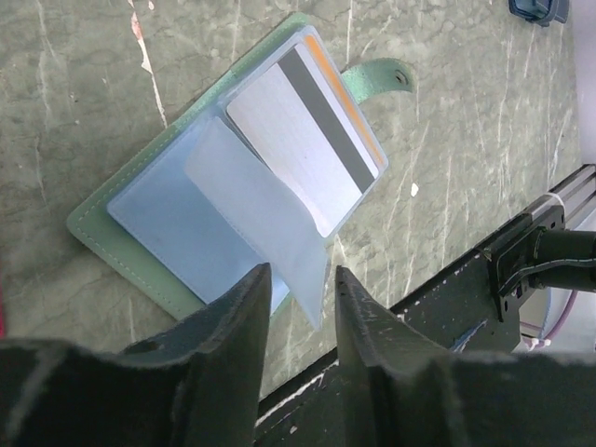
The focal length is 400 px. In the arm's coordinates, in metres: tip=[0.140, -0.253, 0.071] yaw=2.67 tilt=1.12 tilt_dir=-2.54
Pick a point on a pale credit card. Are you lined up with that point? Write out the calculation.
Pale credit card: pixel (294, 112)
Spot straight below the gripper: (231, 265)
Error right in the image ≈ 0.026 m
Error up in the image ≈ 0.074 m
Image right, in the arm's axes = (cos(yaw), sin(yaw)) = (cos(2.67), sin(2.67)) = (-0.891, 0.454)
Image up, in the arm's axes = (-sin(yaw), cos(yaw)) = (-0.454, -0.891)
Move = error right × image right + error up × image up = 0.026 × (-0.891, 0.454) + 0.074 × (-0.454, -0.891) = (-0.057, -0.054) m
New position = tip + move = (0.140, -0.253) + (-0.057, -0.054) = (0.083, -0.307) m
Distance to move = √((-0.057)² + (-0.054)²) = 0.079 m
Lined up (within 0.02 m)? 0.079 ≥ 0.02, so no
